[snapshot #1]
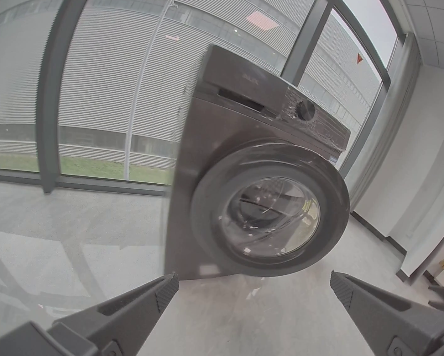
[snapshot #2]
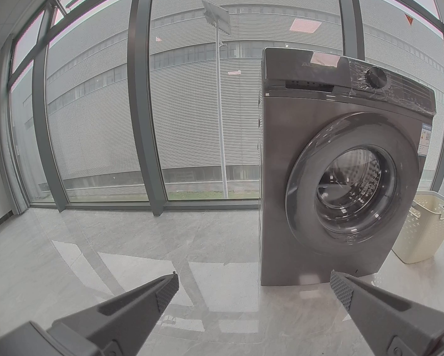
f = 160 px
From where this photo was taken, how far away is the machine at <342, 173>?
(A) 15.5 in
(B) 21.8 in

A

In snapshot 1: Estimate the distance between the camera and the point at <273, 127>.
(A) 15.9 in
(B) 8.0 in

A

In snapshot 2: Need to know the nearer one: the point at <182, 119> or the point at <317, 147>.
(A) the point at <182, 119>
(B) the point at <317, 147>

B

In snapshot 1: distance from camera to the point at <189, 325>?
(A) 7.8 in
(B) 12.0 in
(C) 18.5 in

C

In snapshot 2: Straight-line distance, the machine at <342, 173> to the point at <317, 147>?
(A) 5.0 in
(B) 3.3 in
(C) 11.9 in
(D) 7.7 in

A

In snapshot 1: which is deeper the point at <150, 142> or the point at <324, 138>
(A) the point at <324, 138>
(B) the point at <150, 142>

B

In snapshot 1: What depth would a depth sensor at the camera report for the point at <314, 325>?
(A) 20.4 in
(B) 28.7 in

A

